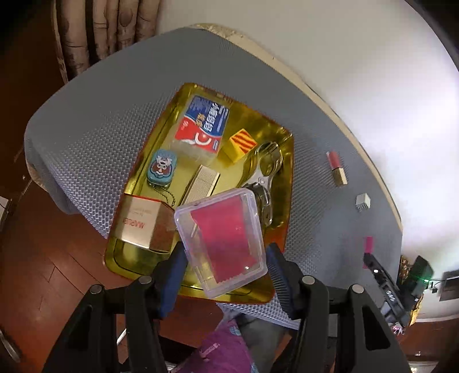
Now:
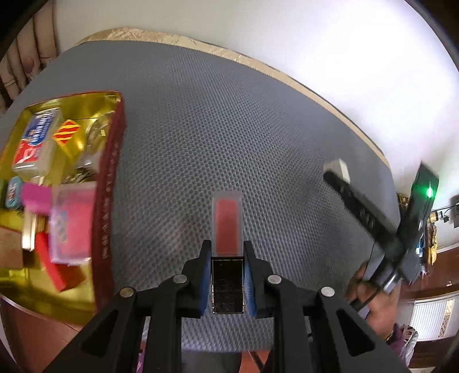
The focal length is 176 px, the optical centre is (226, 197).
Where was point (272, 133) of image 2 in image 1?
[345, 191]
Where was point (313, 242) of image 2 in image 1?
[349, 267]
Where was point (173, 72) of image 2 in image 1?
[298, 117]
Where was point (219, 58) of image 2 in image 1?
[322, 114]
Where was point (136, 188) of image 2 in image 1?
hidden
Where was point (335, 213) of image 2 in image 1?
[362, 254]
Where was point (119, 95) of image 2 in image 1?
[293, 139]
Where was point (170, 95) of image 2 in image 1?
[299, 141]
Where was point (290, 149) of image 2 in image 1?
[351, 206]
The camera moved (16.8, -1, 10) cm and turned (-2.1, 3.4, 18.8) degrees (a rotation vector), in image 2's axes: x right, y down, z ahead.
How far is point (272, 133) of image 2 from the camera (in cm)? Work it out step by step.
Match in image 1: (345, 191)
Lens distortion: too large to triangulate
Estimated depth ≈ 26.4 cm
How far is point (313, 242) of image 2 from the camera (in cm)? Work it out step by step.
Match in image 1: (349, 267)
Lens distortion: too large to triangulate
Estimated depth ≈ 21.6 cm
